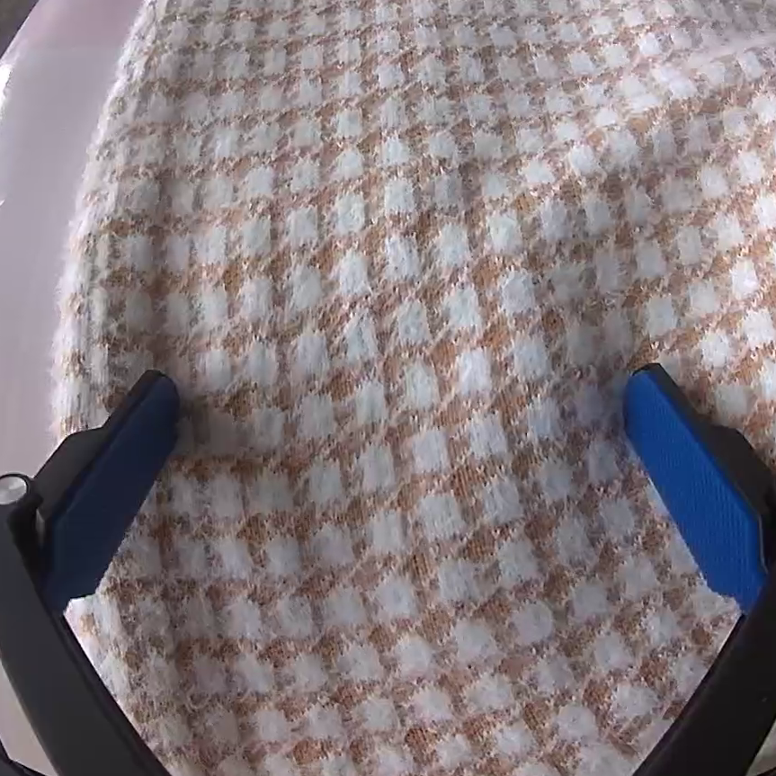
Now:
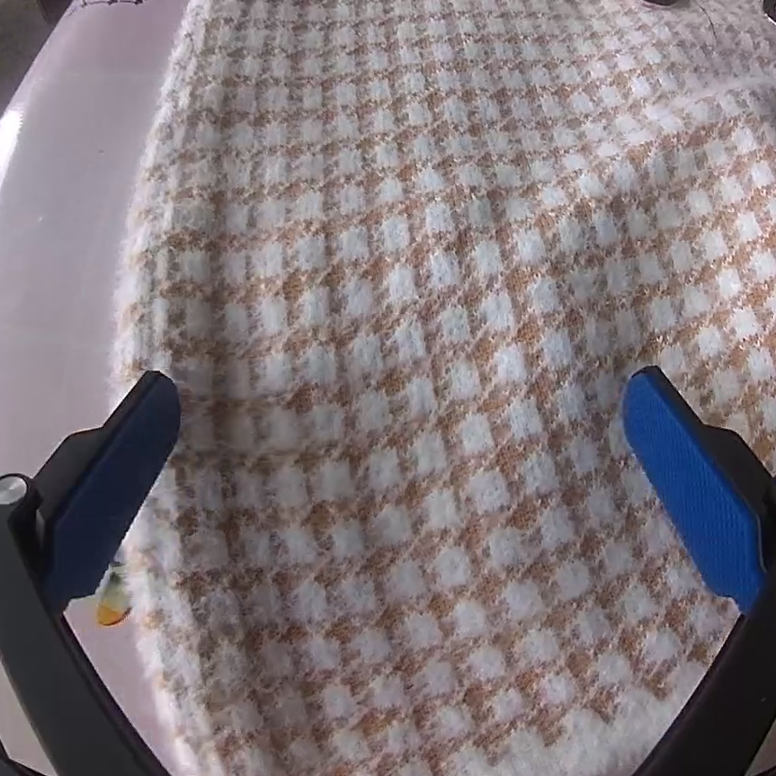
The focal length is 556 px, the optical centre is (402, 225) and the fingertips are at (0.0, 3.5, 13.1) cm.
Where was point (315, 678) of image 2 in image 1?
[247, 699]
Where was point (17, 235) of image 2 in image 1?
out of view
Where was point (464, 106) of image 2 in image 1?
[443, 66]
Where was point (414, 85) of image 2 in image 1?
[388, 44]
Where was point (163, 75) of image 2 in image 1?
[123, 47]
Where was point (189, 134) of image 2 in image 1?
[140, 107]
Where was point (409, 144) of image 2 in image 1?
[375, 110]
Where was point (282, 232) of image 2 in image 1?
[227, 214]
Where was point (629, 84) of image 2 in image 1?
[636, 42]
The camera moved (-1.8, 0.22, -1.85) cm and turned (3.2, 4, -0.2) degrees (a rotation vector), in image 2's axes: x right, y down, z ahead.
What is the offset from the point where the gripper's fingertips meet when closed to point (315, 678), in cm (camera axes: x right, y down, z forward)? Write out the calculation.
In image 1: (247, 699)
Lens distortion: too large to triangulate
Depth ~ 8.8 cm
Right of the camera ~ -1.9 cm
Down from the camera ~ 9.6 cm
From the fingertips = (right, down, depth) - fingertips = (-1.9, 9.6, 8.8) - (0.0, 3.5, 13.1) = (-1.9, 6.1, -4.3) cm
Would the fingertips close on that exact spot? no
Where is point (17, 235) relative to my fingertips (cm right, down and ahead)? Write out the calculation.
In image 1: out of view, so can't triangulate
Depth ~ 15.1 cm
Right of the camera ~ -12.7 cm
Down from the camera ~ 0.3 cm
From the fingertips = (right, down, depth) - fingertips = (-12.7, 0.3, 15.1) - (0.0, 3.5, 13.1) = (-12.7, -3.2, 2.0) cm
Would the fingertips close on that exact spot? no
